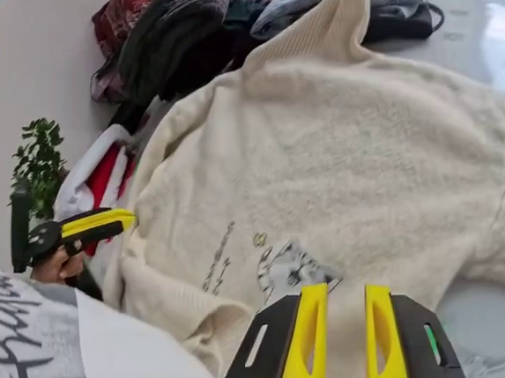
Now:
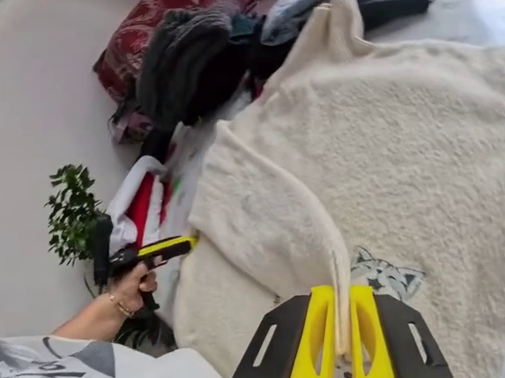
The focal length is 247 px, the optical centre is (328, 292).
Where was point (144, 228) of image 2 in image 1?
[101, 201]
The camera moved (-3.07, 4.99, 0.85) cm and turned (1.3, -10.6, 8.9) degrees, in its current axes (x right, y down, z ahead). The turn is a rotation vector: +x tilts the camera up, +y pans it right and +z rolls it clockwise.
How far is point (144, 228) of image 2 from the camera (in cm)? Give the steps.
Match in image 1: (101, 201)
Lens distortion: too large to triangulate
Estimated depth ≈ 84.6 cm
